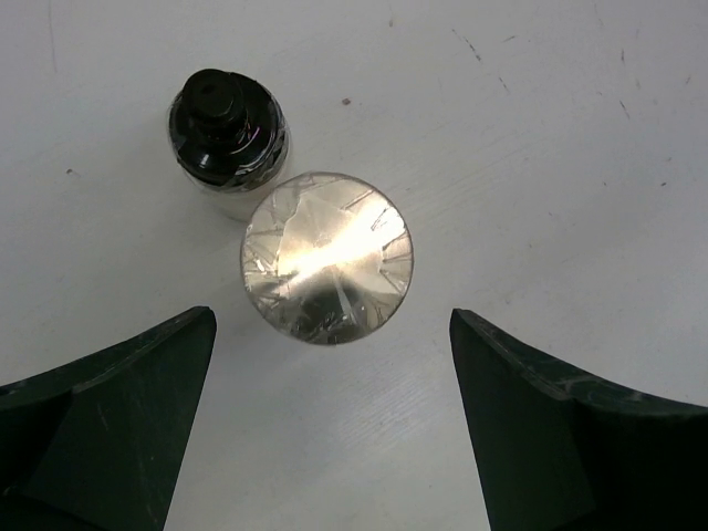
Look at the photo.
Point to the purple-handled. The camera can't see the purple-handled from here.
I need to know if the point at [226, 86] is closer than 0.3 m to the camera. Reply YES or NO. YES
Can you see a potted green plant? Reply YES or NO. NO
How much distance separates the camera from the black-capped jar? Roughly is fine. 0.20 m
